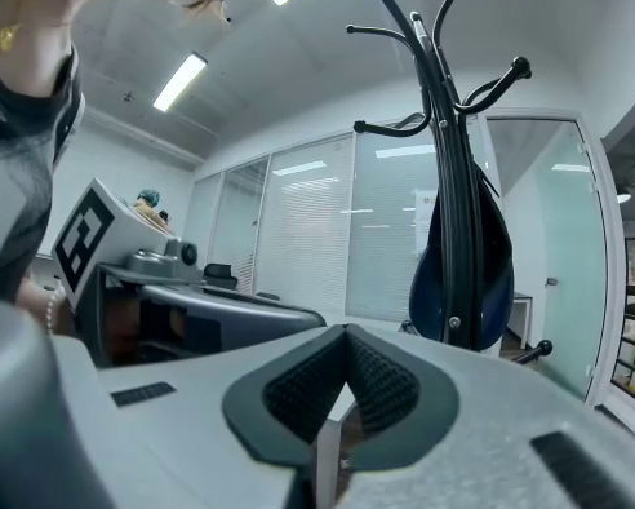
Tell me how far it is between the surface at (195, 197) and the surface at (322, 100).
It comes to 281.6 centimeters.
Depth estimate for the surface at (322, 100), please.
It's about 186.6 centimeters away.
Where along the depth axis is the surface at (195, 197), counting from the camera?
Around 328.5 centimeters.
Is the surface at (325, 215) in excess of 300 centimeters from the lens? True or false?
false
